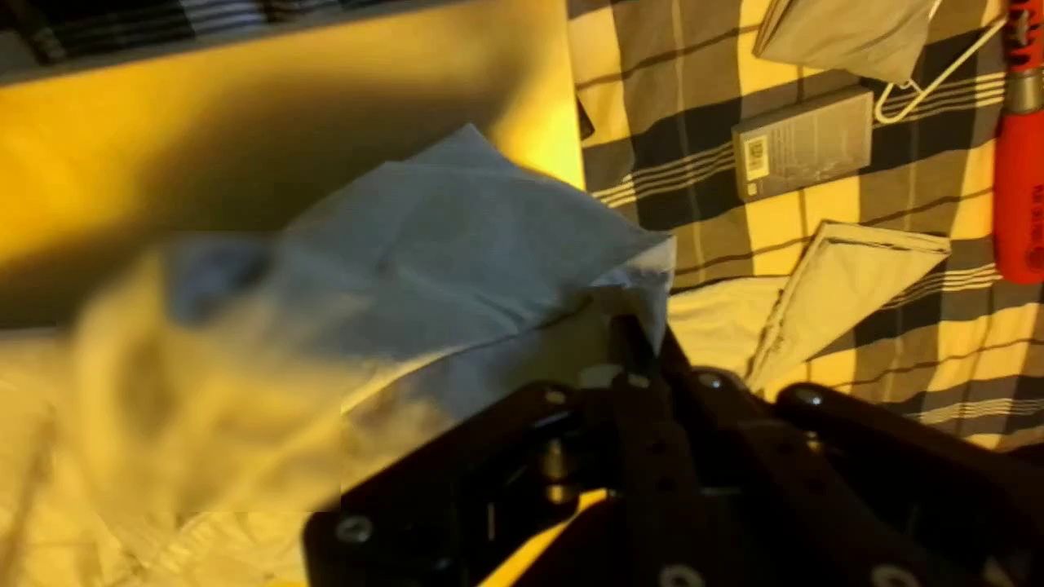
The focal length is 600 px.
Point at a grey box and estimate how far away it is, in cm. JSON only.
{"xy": [804, 147], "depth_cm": 78.7}
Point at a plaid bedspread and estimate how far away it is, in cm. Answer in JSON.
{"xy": [652, 81], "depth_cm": 72.5}
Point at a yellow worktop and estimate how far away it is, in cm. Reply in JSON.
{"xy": [74, 131], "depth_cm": 28.8}
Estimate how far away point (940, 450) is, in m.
0.103
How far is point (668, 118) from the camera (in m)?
0.754
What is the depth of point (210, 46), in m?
0.276
